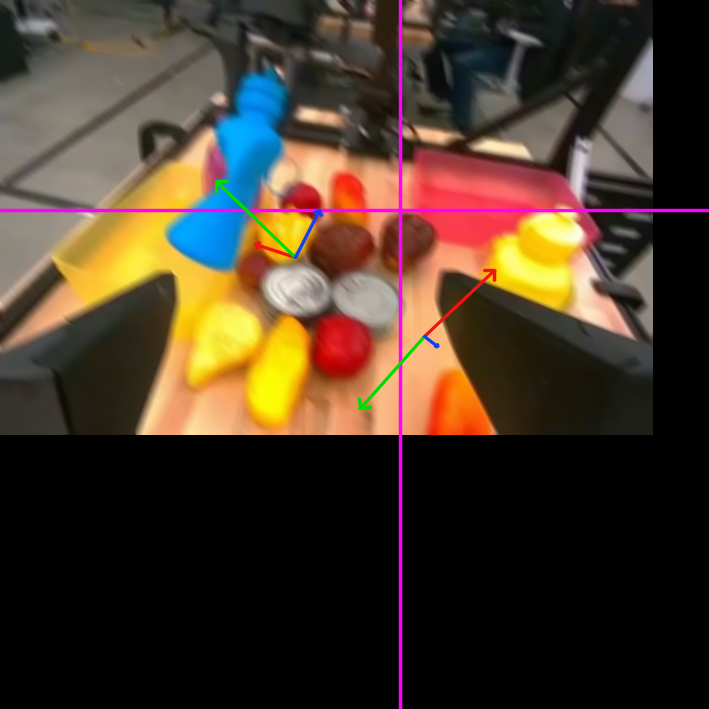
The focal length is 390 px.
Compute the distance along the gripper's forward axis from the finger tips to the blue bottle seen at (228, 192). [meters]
I'd say 0.221 m.

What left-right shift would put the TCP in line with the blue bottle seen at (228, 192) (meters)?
My estimate is 0.053 m left.

